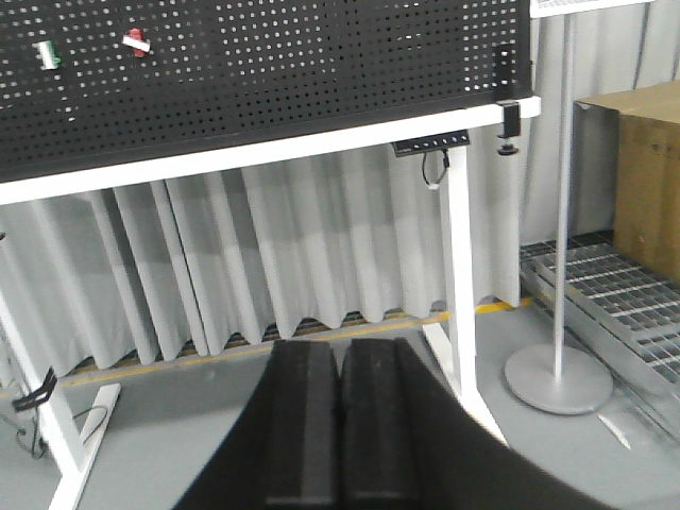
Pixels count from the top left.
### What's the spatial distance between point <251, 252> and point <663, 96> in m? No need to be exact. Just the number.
1.4

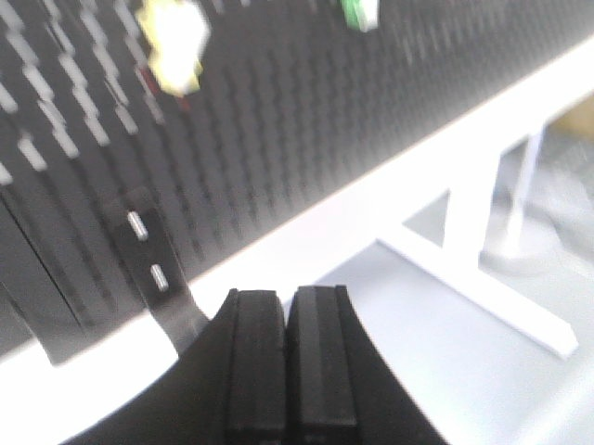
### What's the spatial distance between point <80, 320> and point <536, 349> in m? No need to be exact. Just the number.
1.2

